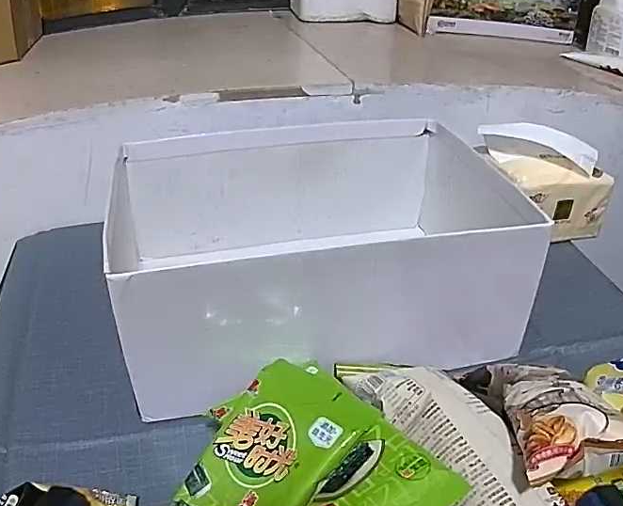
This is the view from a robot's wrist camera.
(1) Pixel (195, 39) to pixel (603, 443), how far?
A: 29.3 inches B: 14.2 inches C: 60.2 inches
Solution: A
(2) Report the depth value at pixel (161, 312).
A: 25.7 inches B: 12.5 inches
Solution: B
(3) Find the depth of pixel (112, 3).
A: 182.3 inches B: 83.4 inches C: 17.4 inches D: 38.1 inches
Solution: D
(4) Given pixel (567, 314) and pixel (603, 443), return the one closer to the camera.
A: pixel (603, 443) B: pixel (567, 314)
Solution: A
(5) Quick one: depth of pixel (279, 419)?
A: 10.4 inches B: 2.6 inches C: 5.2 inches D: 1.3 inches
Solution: A
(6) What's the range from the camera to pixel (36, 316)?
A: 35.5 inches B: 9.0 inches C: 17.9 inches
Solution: C
